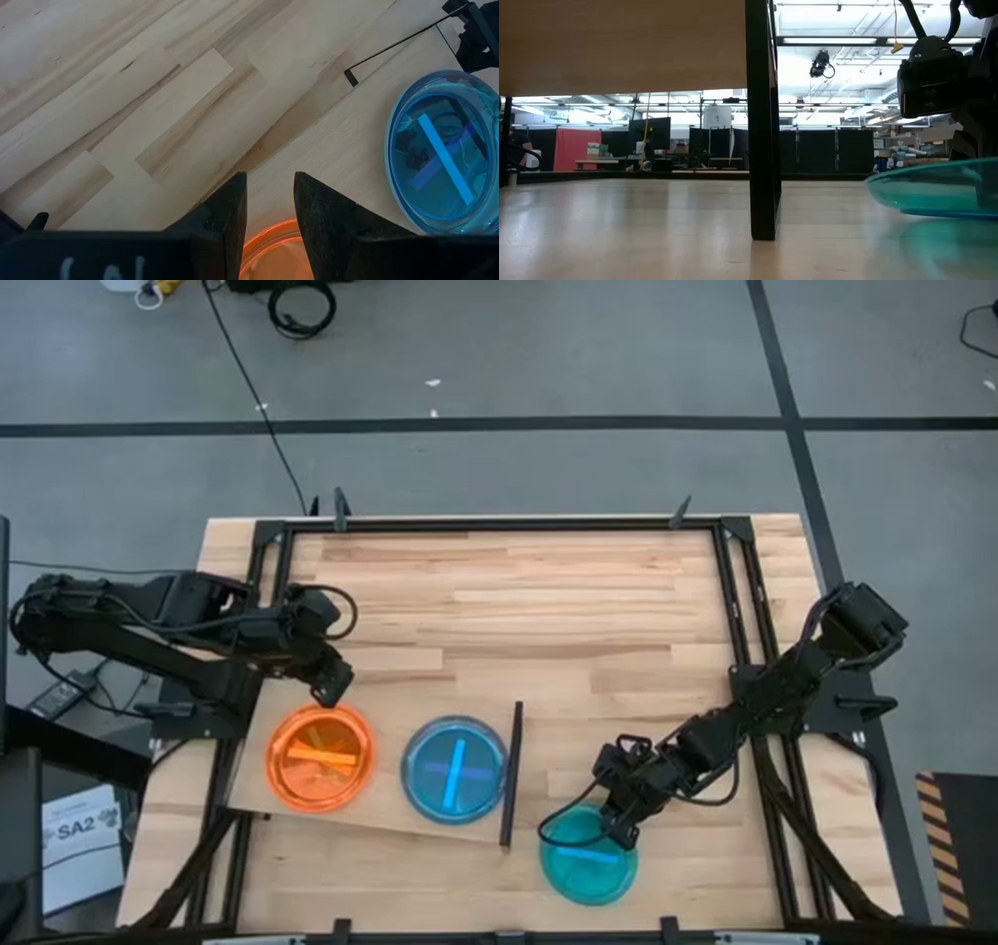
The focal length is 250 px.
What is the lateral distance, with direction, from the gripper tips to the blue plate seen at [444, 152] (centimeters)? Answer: Close to 17.4 cm right.
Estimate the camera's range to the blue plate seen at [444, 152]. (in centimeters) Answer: It's about 23.9 cm away.
